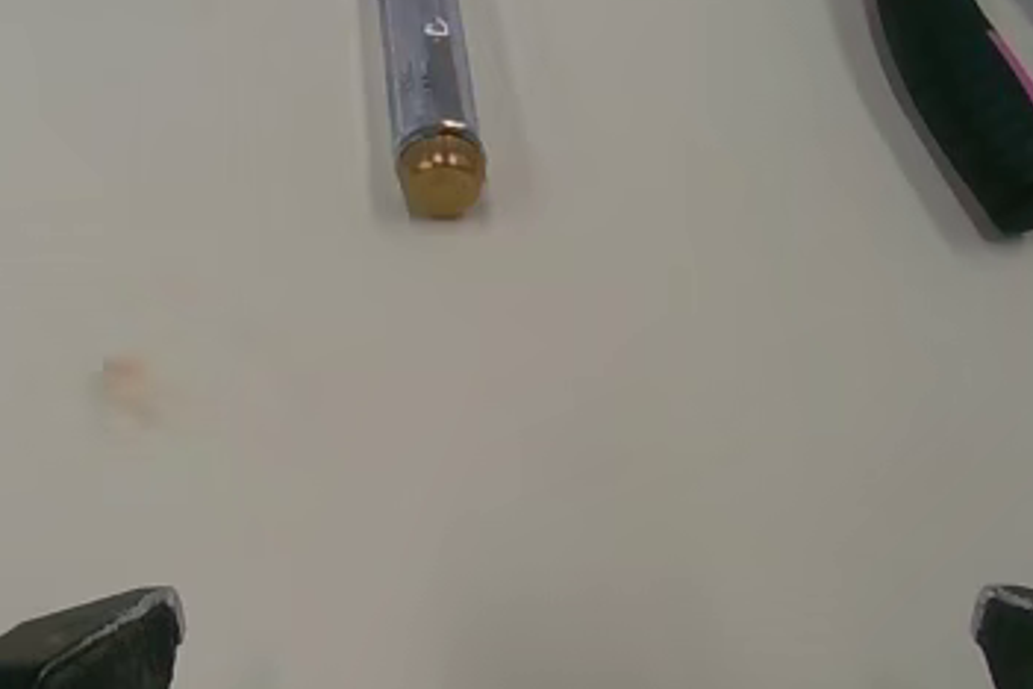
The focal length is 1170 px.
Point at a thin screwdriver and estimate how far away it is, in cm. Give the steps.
Position in the image: (419, 16)
Edges: (378, 20), (459, 6)
Size in the image = sqrt((459 - 378)^2 + (20 - 6)^2) = 82 px
True size: about 1.4 cm
Depth = focal length * true size / size in the image = 1170 * 1.4 / 82 = 20.0 cm
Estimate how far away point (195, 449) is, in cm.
16.2
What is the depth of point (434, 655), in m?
0.15
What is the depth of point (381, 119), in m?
0.20
